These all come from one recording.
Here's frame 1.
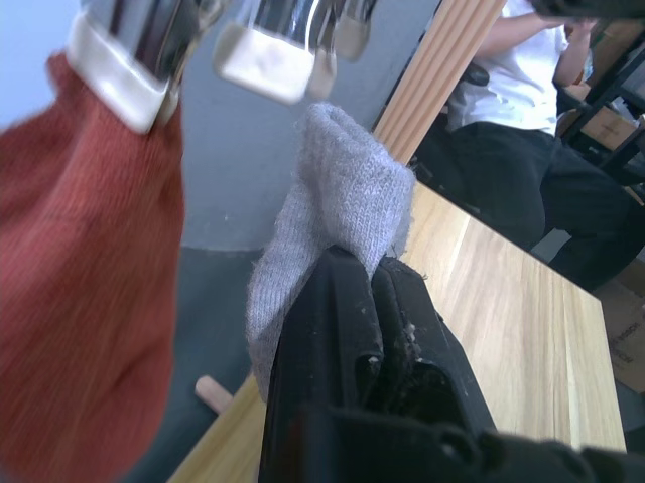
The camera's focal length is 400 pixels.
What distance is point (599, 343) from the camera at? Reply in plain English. I'd estimate 36.1 centimeters.
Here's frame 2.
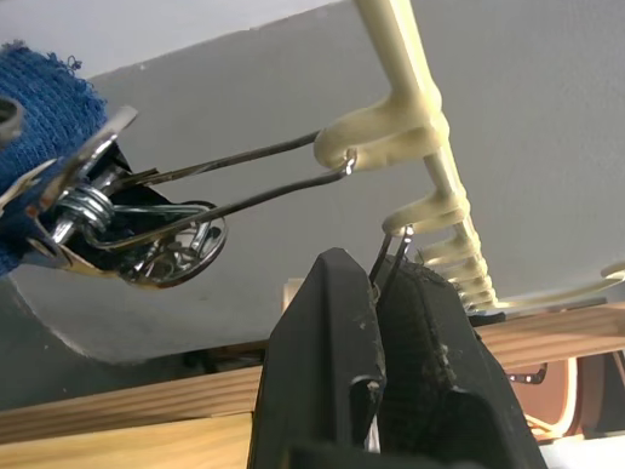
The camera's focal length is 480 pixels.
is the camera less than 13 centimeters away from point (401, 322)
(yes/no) Yes.
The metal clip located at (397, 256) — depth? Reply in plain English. Approximately 9.7 centimeters.
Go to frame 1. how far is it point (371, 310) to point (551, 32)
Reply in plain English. About 115.6 centimeters apart.
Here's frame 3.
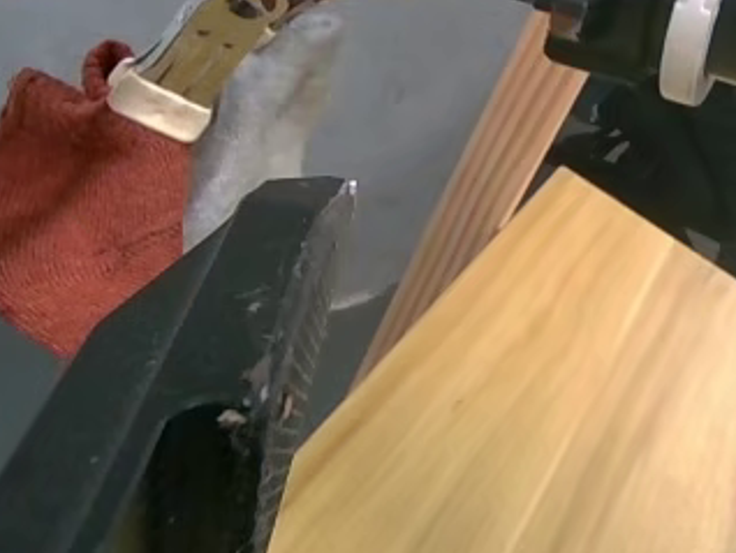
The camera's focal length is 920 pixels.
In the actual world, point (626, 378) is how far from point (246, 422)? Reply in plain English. My estimate is 44.3 centimeters.
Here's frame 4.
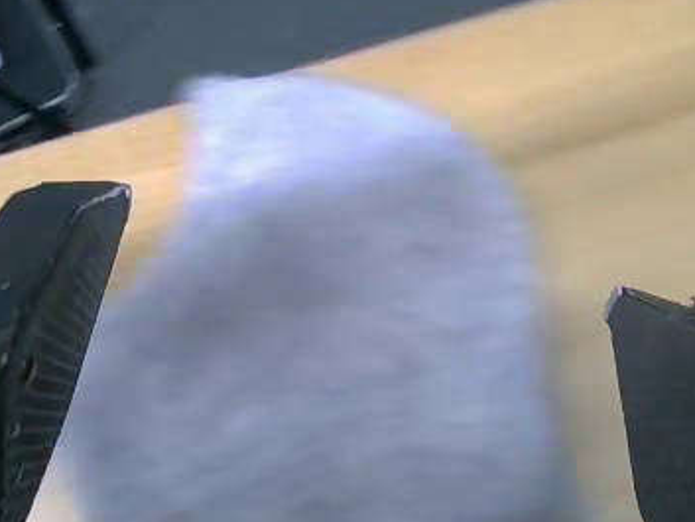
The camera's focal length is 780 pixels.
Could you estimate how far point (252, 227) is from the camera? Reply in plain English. 15.4 centimeters from the camera.
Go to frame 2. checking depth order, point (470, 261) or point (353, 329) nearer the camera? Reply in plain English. That's point (353, 329).
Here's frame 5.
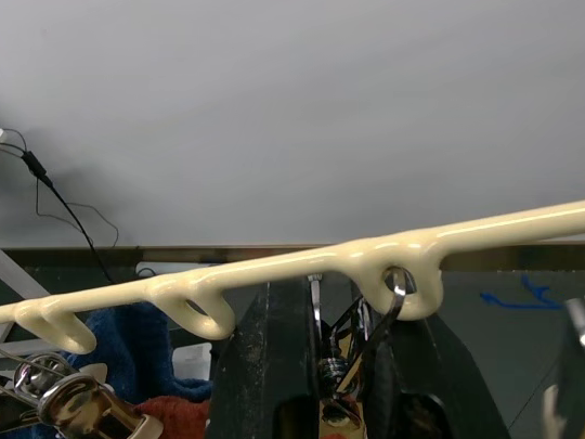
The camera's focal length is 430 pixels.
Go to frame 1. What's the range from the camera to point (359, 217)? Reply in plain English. Point (359, 217) sits about 8.5 centimeters away.
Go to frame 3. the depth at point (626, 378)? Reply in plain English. 48.1 centimeters or so.
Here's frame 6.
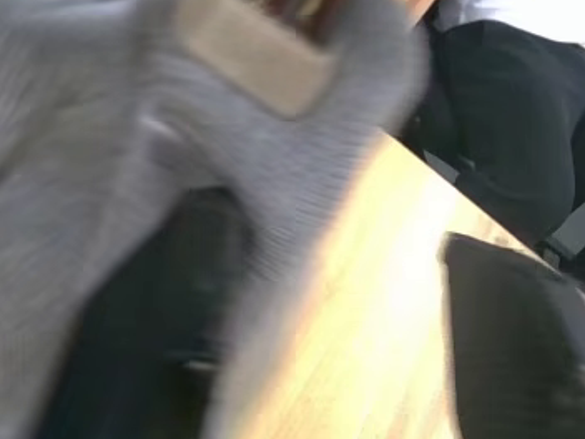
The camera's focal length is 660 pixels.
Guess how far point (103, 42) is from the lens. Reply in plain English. Approximately 9.0 centimeters.
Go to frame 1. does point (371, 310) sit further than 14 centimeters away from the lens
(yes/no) No.
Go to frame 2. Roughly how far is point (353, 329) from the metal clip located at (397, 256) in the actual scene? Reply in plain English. Around 3.1 centimeters, point to point.
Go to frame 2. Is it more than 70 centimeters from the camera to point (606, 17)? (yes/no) No.
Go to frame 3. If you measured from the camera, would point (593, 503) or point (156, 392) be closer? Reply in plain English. Point (156, 392) is nearer.
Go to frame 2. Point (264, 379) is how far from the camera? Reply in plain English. 7.1 centimeters, roughly.
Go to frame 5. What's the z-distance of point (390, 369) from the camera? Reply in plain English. Depth: 6.6 centimeters.
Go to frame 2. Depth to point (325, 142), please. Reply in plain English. 9.5 centimeters, roughly.
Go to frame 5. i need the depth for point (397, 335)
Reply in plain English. Estimated at 6.9 centimeters.
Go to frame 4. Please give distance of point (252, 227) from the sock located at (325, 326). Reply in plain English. About 2.4 centimeters.
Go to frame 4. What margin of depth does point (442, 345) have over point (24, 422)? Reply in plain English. Roughly 7.7 centimeters.
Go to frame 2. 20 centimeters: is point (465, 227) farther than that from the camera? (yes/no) No.
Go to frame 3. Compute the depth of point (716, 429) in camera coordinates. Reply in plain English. Roughly 46.1 centimeters.
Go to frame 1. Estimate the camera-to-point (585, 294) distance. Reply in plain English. I'd say 40.5 centimeters.
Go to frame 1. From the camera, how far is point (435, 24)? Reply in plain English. The depth is 32.4 centimeters.
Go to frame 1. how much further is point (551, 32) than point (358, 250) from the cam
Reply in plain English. That's about 85.9 centimeters.
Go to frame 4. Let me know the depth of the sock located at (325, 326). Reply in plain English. Somewhere near 14.8 centimeters.
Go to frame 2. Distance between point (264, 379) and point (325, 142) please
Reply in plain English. Estimated: 4.8 centimeters.
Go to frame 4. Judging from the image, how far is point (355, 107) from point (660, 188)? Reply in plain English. The distance is about 6.4 centimeters.
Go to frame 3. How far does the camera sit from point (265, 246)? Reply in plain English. Around 7.8 centimeters.
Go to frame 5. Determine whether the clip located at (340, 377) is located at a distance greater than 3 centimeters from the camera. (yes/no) Yes.
